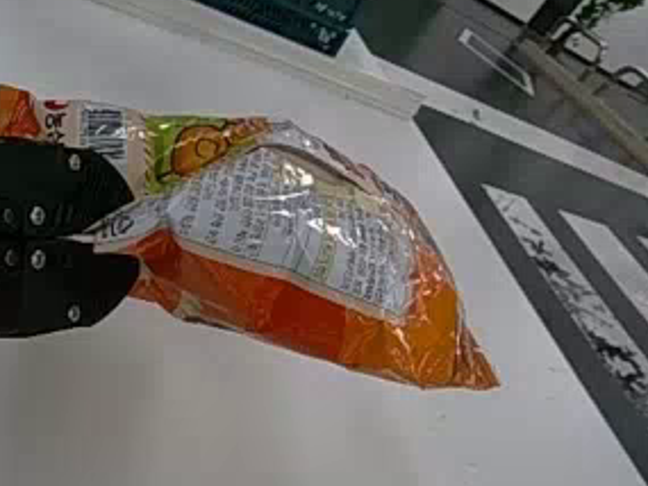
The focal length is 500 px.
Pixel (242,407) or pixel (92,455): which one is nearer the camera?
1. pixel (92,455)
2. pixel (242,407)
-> 1
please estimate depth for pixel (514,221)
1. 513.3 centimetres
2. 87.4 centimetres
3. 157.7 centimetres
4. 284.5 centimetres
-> 4
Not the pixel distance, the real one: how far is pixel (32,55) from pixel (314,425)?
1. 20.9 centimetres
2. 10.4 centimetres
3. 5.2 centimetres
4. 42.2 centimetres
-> 4
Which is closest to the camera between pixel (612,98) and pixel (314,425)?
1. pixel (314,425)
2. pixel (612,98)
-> 1
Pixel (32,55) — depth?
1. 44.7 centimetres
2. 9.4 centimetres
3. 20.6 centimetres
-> 1
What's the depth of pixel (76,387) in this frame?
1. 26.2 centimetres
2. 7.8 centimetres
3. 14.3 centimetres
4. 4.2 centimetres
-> 1
